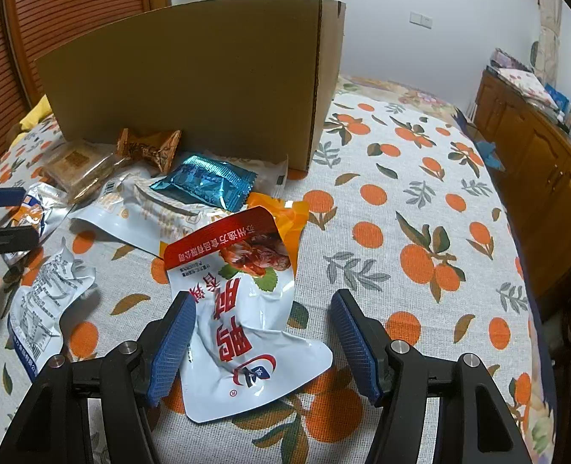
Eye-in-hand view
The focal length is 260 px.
Give me the depth of the point at 314,247. Answer in millimeters. Tell me briefly.
Maybe 147 mm.

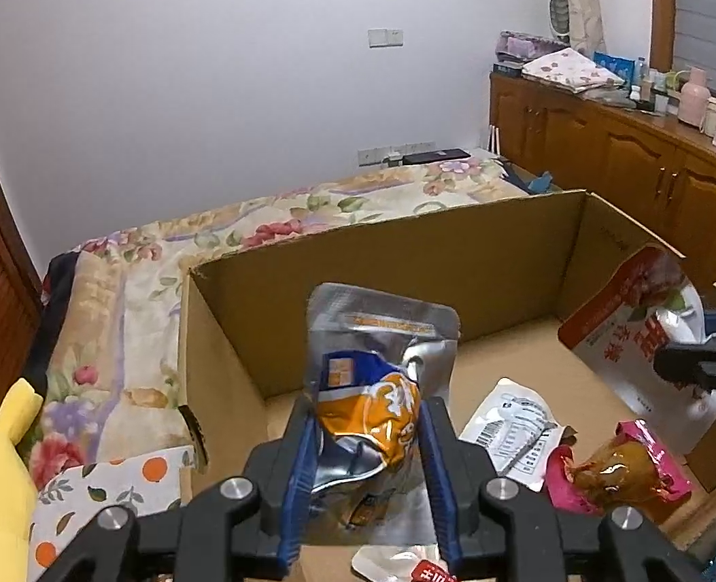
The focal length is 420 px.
Give me the depth of the point at 113,207. Answer in millimeters. Tell me briefly.
Maybe 1742 mm.

